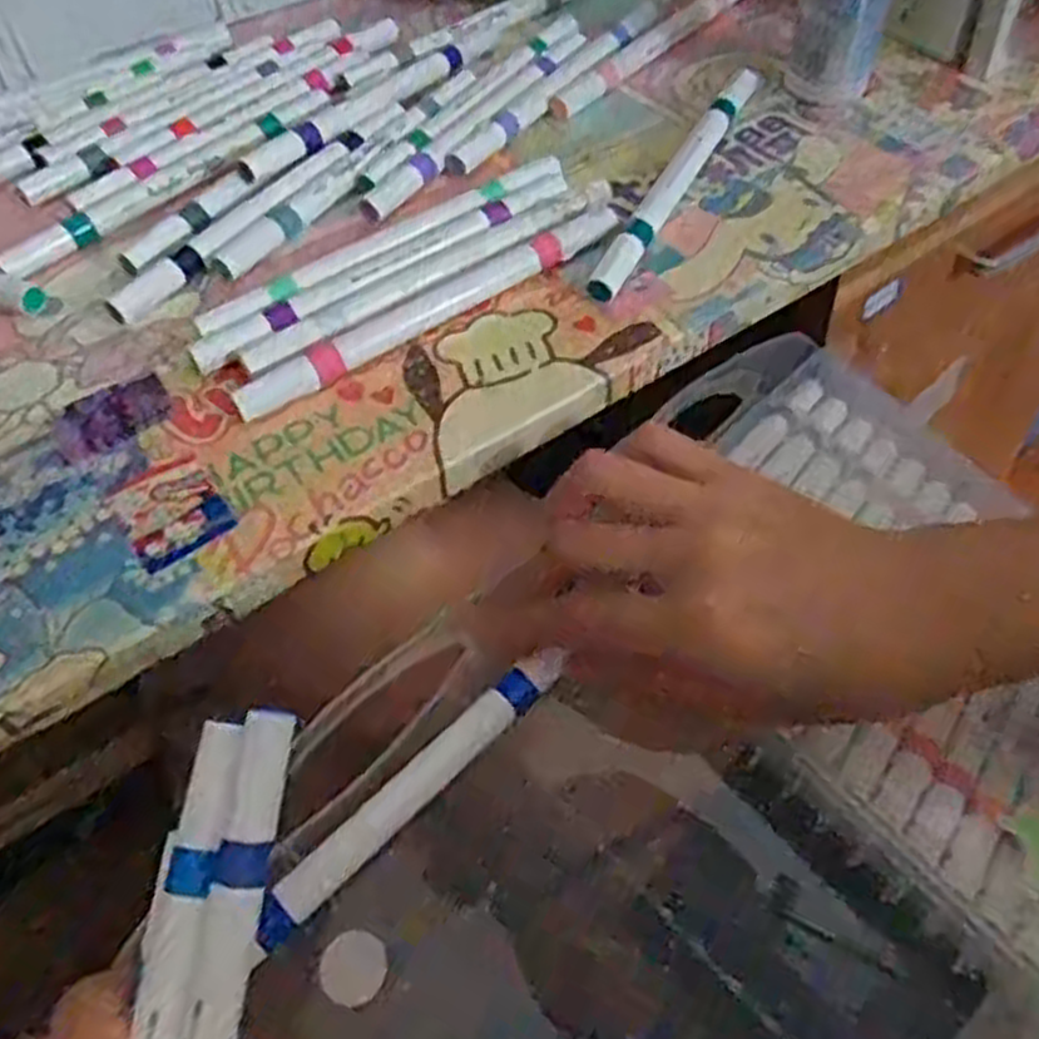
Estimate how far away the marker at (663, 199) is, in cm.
40.8
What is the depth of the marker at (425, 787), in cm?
30.2
